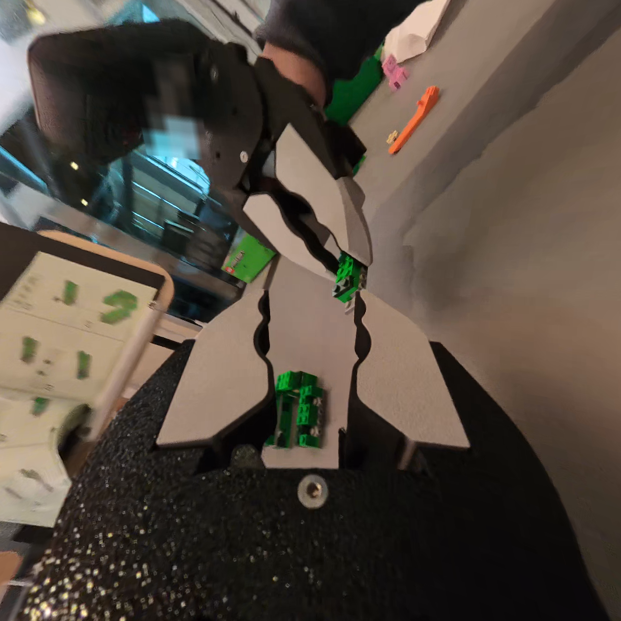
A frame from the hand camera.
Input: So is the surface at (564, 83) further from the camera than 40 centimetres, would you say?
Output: nope
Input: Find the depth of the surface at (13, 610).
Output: 115.5 centimetres
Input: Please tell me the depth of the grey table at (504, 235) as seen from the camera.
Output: 15.9 centimetres
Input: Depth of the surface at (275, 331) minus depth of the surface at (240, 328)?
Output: 29.6 centimetres
